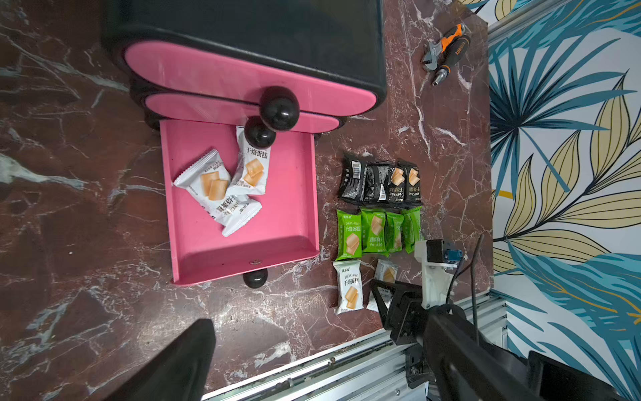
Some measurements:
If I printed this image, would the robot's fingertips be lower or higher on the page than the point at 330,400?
In the image, the robot's fingertips appear higher than the point at 330,400.
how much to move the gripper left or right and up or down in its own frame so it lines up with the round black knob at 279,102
It's 2.9 cm to the left and 7.4 cm up.
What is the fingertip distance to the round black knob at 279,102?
About 13.6 cm.
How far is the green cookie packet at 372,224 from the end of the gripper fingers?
Something like 30.9 cm.
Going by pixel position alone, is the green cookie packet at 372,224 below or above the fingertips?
The green cookie packet at 372,224 appears above the fingertips in the camera image.
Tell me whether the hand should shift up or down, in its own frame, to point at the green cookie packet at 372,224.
The gripper should go down.
